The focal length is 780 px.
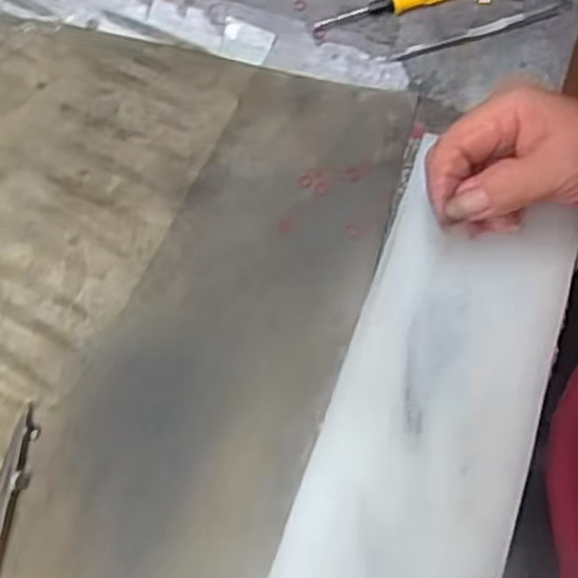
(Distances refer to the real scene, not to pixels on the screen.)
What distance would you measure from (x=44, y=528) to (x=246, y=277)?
150 mm

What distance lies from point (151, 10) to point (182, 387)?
0.24 m

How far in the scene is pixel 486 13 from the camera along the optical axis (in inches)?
17.79

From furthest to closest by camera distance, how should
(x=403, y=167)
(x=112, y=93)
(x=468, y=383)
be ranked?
(x=112, y=93)
(x=403, y=167)
(x=468, y=383)

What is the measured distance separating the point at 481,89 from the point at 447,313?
13.6 cm

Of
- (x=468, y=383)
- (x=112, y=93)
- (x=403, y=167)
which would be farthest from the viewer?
(x=112, y=93)

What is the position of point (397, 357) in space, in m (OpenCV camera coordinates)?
(0.053, 0.032, 0.385)

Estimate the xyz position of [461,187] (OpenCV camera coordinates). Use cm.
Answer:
(7.8, -4.6, 34.7)

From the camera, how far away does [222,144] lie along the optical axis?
1.455 feet

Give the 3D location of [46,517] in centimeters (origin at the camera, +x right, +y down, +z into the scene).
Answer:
(-11.1, 10.3, 38.2)

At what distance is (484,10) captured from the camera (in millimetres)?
451

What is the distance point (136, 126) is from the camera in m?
0.46

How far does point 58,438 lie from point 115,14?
264 mm

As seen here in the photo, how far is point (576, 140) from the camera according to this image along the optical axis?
339mm

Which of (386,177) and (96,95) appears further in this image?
(96,95)

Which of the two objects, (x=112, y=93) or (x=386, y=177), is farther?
(x=112, y=93)

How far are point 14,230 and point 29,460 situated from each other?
12.8 centimetres

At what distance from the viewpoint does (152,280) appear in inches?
16.70

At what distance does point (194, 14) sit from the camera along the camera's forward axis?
1.570 ft

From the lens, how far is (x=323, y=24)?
45.8cm

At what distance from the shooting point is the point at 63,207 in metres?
0.44

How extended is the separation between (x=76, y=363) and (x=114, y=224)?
79mm

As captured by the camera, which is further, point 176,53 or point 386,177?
point 176,53
